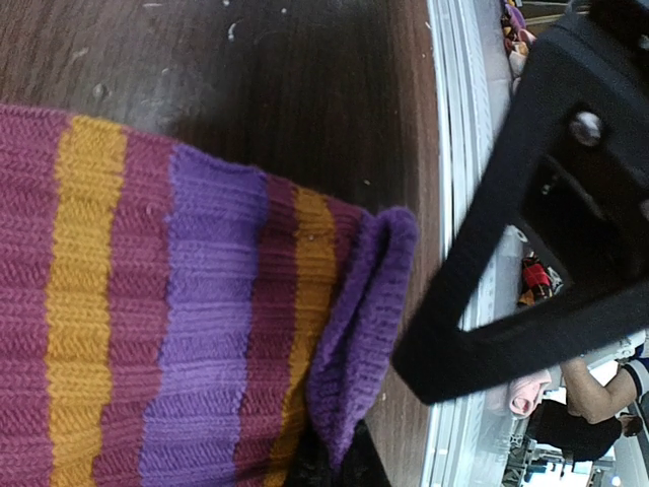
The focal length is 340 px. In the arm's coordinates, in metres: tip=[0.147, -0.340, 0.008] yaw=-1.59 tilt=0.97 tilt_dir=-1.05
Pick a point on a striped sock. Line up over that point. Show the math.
Striped sock: pixel (152, 304)
Going straight down, the gripper lands at: (336, 431)
Gap right in the image ≈ -0.052 m
Gap up in the image ≈ 0.044 m
Image right, in the arm's axes = (cos(yaw), sin(yaw)) = (cos(-1.59), sin(-1.59)) = (-0.019, -1.000)
Image up, in the arm's axes = (-sin(yaw), cos(yaw)) = (1.000, -0.019)
Move = gap right · image right + gap up · image up = -0.052 · (-0.019, -1.000) + 0.044 · (1.000, -0.019) = (0.045, 0.051) m
New position = tip + move = (0.147, -0.340) + (0.045, 0.051) = (0.192, -0.289) m
Length of the move = √(0.045² + 0.051²) = 0.068 m
Already lined up (within 0.02 m)? 0.068 ≥ 0.02, so no
